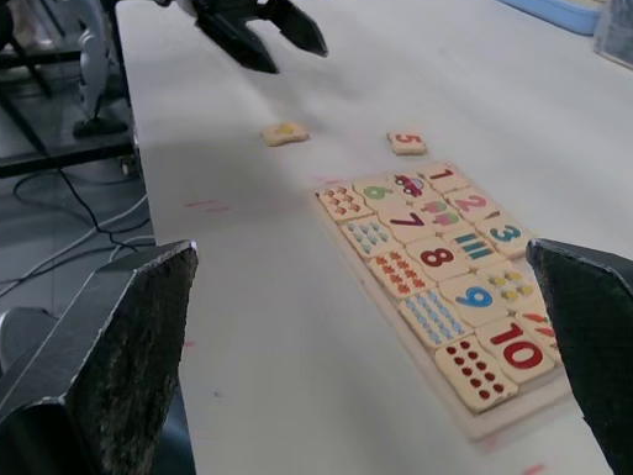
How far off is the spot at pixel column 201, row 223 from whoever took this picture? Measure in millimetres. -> The distance between the camera and the spot at pixel column 201, row 223 comes out to 323 mm.
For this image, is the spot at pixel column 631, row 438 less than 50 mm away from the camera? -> no
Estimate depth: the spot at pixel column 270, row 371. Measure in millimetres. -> As far as I can tell, the spot at pixel column 270, row 371 is 238 mm from the camera.
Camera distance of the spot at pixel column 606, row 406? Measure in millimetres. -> Looking through the camera, the spot at pixel column 606, row 406 is about 77 mm away.
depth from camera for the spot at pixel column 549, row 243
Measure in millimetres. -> The distance between the camera and the spot at pixel column 549, row 243 comes out to 93 mm.
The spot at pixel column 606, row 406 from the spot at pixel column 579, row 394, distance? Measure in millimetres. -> Measured in 3D, the distance from the spot at pixel column 606, row 406 to the spot at pixel column 579, row 394 is 8 mm.
